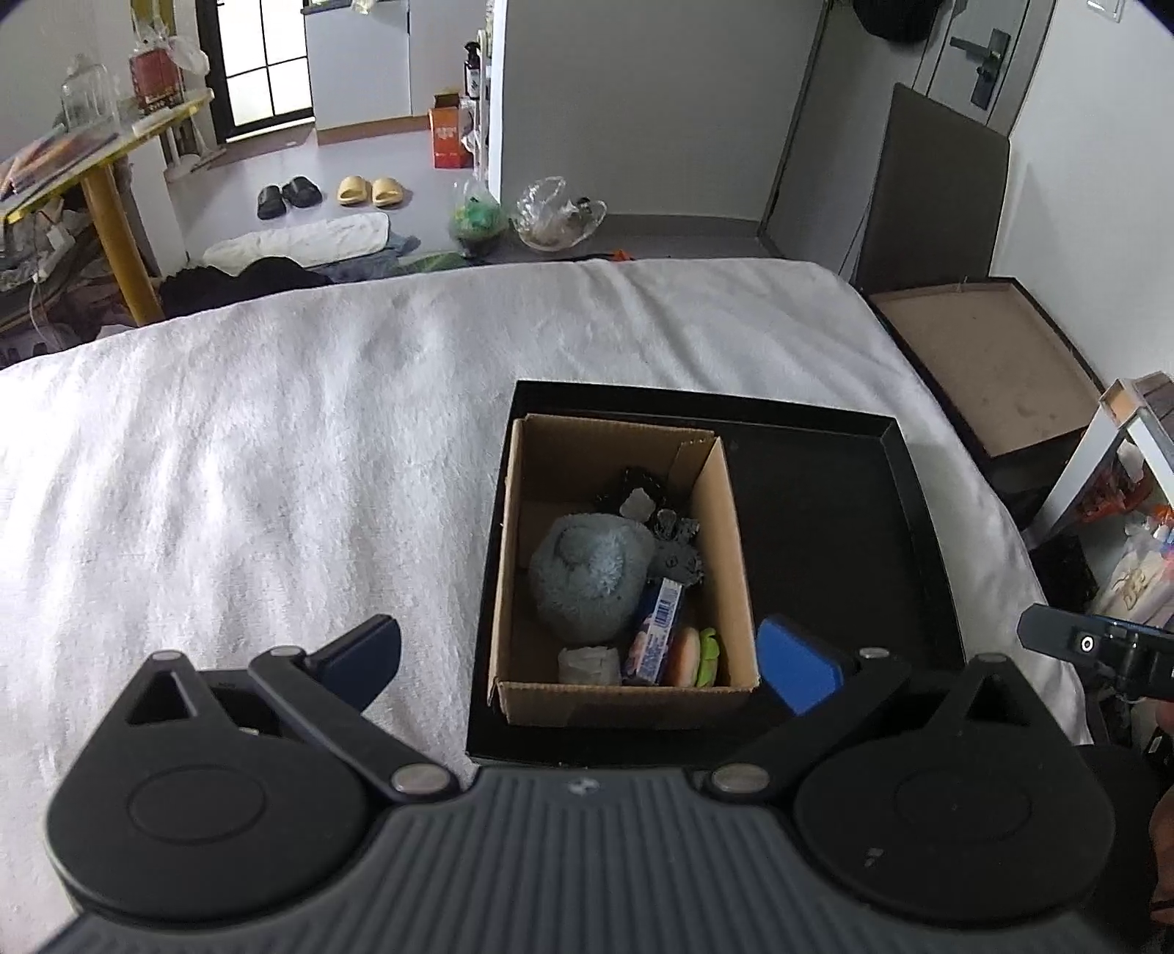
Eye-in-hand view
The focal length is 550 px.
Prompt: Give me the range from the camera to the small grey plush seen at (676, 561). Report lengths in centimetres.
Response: Looks like 40.0 cm.

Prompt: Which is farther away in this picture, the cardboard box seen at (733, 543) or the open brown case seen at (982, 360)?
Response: I'd go with the open brown case.

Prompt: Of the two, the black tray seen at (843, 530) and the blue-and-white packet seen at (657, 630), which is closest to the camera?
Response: Should be the blue-and-white packet.

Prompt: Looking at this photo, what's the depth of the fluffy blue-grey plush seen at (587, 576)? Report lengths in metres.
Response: Estimated at 0.344 m.

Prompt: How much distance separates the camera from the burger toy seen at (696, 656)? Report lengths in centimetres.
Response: It's roughly 32.8 cm from the lens.

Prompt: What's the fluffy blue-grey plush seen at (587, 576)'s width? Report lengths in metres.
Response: I'd put it at 0.077 m.

